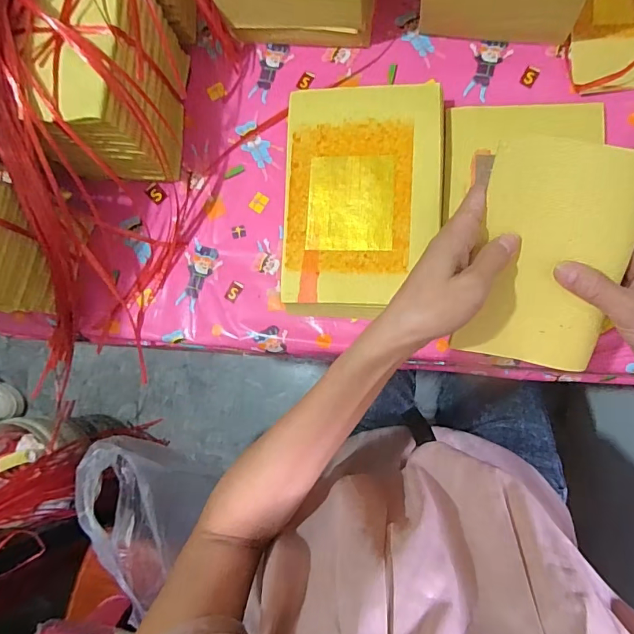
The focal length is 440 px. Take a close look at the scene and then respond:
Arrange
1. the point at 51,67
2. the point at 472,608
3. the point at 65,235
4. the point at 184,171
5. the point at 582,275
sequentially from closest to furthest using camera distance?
1. the point at 472,608
2. the point at 582,275
3. the point at 51,67
4. the point at 65,235
5. the point at 184,171

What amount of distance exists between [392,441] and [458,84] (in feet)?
1.371

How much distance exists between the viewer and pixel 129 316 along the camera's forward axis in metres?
0.529

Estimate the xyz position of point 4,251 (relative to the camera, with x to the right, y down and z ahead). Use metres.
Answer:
(-0.296, -0.062, 0.461)

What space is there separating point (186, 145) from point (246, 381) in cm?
88.0

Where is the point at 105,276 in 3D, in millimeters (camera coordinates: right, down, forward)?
(-226, -43, 507)

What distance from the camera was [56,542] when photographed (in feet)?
4.521

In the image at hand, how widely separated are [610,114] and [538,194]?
0.822 feet

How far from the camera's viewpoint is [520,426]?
0.563 m

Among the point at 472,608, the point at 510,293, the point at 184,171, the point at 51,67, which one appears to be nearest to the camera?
the point at 472,608

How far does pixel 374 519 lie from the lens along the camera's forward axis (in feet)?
1.015

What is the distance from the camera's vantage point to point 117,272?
21.48 inches

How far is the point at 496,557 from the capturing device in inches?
10.47

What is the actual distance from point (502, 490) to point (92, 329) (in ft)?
1.539

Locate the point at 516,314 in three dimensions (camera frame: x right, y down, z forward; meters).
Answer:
(0.154, -0.002, 0.323)

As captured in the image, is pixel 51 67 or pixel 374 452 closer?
pixel 51 67

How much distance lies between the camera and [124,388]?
138.1 cm

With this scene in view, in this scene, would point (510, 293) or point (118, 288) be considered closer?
point (510, 293)

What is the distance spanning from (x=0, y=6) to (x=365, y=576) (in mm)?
540

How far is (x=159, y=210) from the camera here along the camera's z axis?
0.544 m

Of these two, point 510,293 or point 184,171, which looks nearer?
point 510,293

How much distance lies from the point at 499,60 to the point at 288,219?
29.3 centimetres

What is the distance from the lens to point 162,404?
1361 mm
